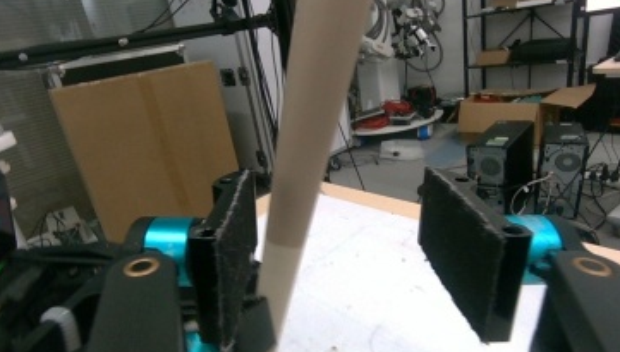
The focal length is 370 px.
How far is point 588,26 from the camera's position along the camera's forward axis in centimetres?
239.8

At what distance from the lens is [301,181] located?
10.8 cm

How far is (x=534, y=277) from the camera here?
0.076 m

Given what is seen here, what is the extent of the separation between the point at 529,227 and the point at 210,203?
203.8cm

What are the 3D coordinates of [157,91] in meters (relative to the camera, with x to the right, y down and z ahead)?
(-0.738, -0.406, 1.781)

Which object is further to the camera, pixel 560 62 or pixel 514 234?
pixel 560 62

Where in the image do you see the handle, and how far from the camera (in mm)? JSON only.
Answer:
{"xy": [306, 139], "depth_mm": 104}

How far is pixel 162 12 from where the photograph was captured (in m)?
2.610

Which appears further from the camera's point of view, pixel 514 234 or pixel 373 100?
pixel 373 100

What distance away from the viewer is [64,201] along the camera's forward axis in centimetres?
234.3

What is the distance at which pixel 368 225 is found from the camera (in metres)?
0.545

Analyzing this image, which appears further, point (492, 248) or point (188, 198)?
point (188, 198)

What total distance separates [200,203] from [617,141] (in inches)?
94.99

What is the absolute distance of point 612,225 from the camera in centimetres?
146.5

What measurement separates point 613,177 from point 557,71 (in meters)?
1.205

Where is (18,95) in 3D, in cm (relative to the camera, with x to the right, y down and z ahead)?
(-171.1, -47.3, 212.8)

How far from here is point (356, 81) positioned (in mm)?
3154

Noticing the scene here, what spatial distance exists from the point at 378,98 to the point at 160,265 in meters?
3.115
